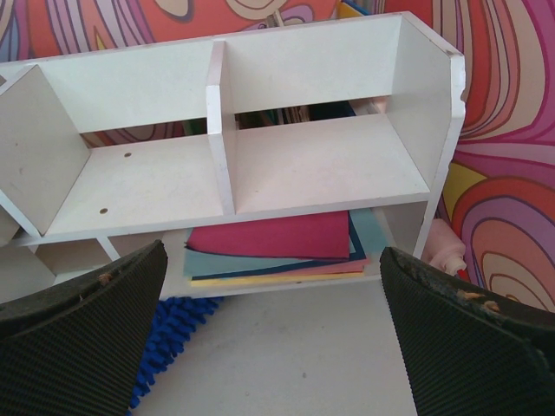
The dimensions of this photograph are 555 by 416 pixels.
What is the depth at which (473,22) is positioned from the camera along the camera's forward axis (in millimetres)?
384

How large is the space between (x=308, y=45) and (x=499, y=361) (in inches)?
13.28

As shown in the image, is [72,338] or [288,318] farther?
[288,318]

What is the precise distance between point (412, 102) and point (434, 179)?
0.083m

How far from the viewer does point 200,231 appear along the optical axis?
453 mm

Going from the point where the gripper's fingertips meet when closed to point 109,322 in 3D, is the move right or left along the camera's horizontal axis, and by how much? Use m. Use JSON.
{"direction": "left", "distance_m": 0.048}

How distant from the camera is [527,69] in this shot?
0.333 meters

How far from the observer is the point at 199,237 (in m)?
0.448

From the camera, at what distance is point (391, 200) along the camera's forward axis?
32.0cm

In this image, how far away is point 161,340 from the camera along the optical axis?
16.23 inches

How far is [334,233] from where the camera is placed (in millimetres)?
428

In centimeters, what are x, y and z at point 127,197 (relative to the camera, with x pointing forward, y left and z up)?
(35.2, 15.4, 1.5)

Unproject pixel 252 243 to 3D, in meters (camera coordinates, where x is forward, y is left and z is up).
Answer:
(0.433, 0.030, -0.040)

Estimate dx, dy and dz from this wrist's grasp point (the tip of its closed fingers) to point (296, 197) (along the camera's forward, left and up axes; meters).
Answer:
(0.177, -0.020, 0.031)

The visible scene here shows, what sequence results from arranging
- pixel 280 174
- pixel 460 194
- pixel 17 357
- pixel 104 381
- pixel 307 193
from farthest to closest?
pixel 460 194 > pixel 280 174 > pixel 307 193 > pixel 104 381 > pixel 17 357

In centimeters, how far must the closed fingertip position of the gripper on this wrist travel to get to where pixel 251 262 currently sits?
27.5

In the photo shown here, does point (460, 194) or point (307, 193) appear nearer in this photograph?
point (307, 193)

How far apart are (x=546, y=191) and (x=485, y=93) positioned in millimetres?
130

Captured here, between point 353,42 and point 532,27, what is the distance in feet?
0.537

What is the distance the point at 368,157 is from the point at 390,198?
0.061 m

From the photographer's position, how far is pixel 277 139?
0.396 m

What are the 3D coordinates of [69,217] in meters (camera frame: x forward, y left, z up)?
(0.338, 0.205, -0.006)

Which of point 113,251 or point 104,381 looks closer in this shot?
point 104,381

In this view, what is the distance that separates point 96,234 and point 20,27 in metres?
0.463

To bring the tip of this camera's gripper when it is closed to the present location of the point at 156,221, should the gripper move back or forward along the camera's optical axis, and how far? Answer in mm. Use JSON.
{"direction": "forward", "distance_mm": 174}

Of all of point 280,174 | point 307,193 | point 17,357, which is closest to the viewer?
point 17,357

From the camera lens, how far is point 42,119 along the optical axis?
339 millimetres
